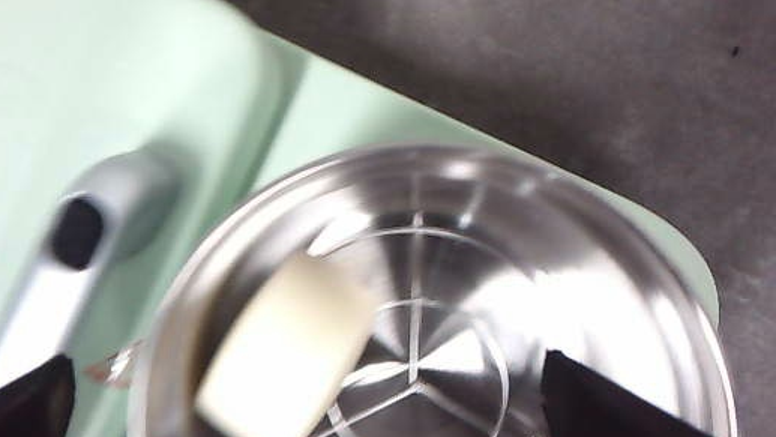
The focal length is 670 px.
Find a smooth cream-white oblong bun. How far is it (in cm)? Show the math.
Pixel: (284, 358)
Opposite edges: (237, 319), (338, 392)
Apparent span = √((338 − 237)² + (392 − 319)²) = 125 px
Physical span ≈ 3.6 cm
Distance from the camera = focal length × physical span / apparent span = 670 × 3.6 / 125 = 19.3 cm
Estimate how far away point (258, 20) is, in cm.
31.9
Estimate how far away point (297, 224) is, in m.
0.201
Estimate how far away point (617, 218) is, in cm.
16.1
